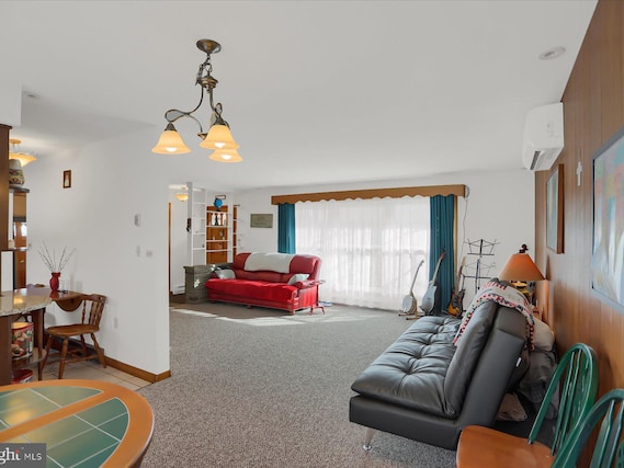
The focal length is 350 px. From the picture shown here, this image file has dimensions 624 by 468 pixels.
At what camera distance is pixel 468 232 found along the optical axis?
563 centimetres

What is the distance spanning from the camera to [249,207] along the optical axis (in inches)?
315

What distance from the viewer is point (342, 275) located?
6.82m

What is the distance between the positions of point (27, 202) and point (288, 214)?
420cm

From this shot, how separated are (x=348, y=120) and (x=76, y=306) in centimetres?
349

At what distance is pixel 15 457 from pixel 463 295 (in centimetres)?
550

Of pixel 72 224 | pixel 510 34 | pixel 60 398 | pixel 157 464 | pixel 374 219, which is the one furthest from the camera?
pixel 374 219

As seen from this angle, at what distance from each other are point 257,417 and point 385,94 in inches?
96.6

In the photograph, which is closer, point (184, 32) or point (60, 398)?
point (60, 398)

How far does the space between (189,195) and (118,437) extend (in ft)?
20.9

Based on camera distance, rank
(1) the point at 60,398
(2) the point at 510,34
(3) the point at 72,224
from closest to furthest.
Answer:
(1) the point at 60,398
(2) the point at 510,34
(3) the point at 72,224

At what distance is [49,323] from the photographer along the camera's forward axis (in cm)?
424

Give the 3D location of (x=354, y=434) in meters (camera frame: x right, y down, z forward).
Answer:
(0.29, 1.33, 2.35)

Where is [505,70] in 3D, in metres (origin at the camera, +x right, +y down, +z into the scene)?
(1.12, -0.95, 2.03)

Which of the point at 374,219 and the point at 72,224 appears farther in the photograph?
the point at 374,219

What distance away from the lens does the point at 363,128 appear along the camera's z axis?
10.5ft

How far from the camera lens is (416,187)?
593 centimetres

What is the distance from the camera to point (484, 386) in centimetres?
183

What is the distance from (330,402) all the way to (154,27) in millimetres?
2704

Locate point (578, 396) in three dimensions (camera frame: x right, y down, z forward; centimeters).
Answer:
(102, 62, 133)

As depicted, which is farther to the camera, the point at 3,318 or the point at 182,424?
the point at 182,424

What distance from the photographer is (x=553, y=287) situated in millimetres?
2746

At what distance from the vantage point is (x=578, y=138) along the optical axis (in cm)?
183
